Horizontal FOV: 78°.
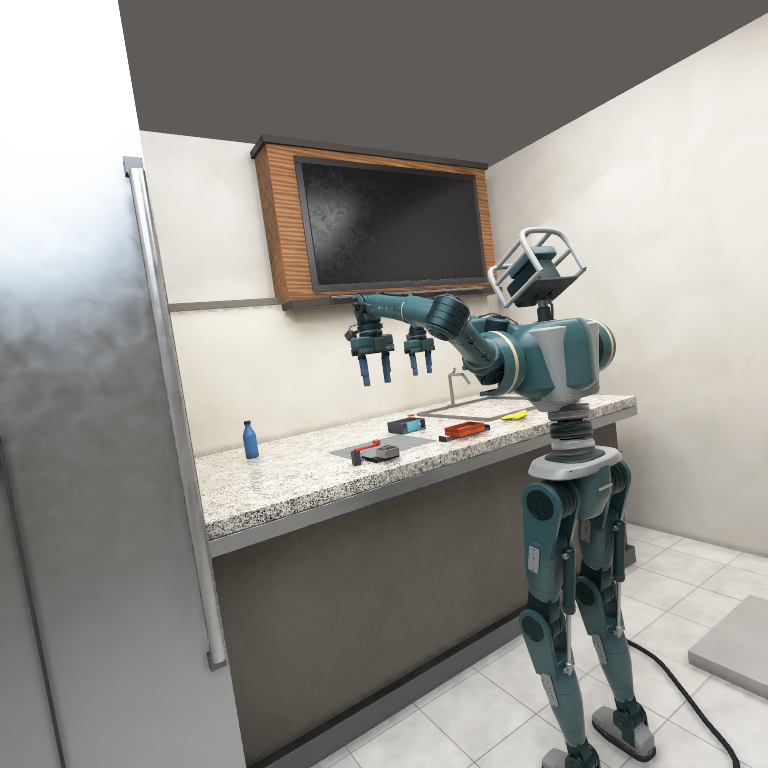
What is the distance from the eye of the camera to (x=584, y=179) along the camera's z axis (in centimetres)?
301.6

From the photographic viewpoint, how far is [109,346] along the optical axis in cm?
112.3

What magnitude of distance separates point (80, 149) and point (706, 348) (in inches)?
114.29

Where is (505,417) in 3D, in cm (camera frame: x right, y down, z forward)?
(59.8, 16.5, 231.6)

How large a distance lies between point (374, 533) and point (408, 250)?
1923 mm

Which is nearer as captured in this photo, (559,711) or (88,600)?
(88,600)

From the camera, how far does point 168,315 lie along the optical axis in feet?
3.670

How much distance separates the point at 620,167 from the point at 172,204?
2.584 m

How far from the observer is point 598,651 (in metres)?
1.508

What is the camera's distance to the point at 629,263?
2857 millimetres

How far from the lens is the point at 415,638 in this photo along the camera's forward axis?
6.139 feet

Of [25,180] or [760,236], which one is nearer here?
[25,180]

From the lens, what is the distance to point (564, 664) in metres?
1.359

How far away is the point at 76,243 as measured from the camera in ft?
3.574

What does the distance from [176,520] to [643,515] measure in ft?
9.529

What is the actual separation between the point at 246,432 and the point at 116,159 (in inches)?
53.19

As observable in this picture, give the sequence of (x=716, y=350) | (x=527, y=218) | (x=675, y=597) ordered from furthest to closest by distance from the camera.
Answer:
(x=527, y=218), (x=716, y=350), (x=675, y=597)

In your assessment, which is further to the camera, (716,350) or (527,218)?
(527,218)

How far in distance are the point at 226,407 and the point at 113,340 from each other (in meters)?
1.472

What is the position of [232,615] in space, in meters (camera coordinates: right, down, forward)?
(-0.481, 0.735, 1.494)

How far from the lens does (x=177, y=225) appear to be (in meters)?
2.523

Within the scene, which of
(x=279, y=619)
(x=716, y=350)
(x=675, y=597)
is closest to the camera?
(x=279, y=619)

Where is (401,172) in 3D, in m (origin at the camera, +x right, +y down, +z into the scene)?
(0.113, -1.363, 3.032)
